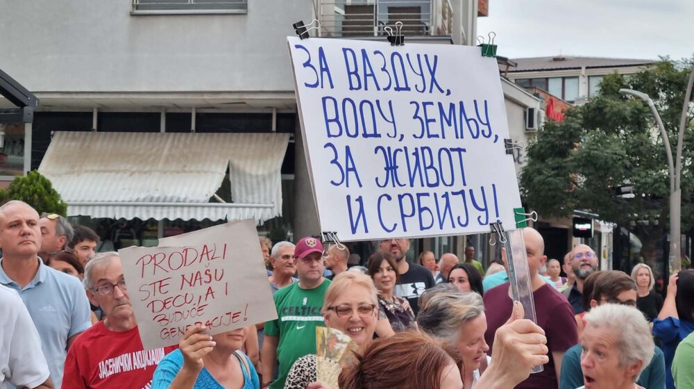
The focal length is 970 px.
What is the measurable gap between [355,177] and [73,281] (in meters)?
2.44

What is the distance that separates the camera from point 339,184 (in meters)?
4.03

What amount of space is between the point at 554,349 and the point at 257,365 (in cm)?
245

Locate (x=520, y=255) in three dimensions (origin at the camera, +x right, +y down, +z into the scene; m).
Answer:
(0.68, 0.24, 3.84)

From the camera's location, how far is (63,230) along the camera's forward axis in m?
7.77

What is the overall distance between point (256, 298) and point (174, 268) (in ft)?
1.18

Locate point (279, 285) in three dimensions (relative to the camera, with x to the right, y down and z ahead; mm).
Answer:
(-594, 801, 8523)

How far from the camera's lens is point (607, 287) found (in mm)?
6367

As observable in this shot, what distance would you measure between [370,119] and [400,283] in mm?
5486

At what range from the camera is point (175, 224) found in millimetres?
18438

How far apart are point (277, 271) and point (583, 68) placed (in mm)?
66130

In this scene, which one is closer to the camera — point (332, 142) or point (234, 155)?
point (332, 142)

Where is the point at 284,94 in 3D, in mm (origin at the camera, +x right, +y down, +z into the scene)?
(-1168, -1865, 18062)

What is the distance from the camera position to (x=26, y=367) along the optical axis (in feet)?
14.1

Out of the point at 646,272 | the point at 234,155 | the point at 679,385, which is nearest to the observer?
the point at 679,385

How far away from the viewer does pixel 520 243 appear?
3.98 metres

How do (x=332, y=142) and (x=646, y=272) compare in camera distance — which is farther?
(x=646, y=272)

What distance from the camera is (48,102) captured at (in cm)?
1883

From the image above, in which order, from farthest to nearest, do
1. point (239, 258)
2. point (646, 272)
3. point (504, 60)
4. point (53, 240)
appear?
point (504, 60) → point (646, 272) → point (53, 240) → point (239, 258)

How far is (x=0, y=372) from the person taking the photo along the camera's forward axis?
423 centimetres

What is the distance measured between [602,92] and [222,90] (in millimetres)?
18710

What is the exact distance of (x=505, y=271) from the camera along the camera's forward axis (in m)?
8.62

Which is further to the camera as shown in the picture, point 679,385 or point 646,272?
point 646,272
